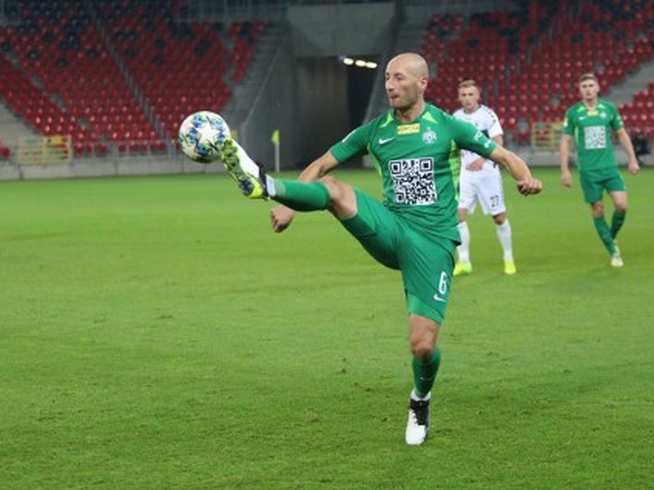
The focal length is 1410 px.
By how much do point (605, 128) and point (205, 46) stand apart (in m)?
39.7

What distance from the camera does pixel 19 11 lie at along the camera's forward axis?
185 feet

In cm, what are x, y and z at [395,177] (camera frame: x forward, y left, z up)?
(812, -40, 39)

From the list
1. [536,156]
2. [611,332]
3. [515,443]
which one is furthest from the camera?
[536,156]

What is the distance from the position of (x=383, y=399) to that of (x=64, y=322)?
4809 millimetres

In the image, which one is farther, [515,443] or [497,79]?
[497,79]

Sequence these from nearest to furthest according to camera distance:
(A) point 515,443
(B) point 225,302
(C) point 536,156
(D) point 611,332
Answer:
(A) point 515,443 < (D) point 611,332 < (B) point 225,302 < (C) point 536,156

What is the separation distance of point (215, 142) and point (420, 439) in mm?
2042

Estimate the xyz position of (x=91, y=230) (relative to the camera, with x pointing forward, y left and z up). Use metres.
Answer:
(24.47, 4.08, 0.25)

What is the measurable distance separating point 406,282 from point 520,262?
32.2 ft

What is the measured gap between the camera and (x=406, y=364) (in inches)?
409

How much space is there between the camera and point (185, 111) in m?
52.4

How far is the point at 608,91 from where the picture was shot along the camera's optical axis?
50.0 m

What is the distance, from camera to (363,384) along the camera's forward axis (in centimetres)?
962

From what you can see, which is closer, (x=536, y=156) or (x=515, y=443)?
(x=515, y=443)

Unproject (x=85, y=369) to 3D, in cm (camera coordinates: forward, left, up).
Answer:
(1042, 178, -91)

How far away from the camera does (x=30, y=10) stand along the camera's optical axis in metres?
56.6

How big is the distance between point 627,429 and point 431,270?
4.75 feet

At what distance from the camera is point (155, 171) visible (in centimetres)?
5015

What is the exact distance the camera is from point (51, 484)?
6969 mm

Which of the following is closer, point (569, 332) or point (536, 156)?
point (569, 332)

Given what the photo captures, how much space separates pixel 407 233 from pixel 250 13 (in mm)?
49437

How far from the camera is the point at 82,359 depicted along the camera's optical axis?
10853 millimetres
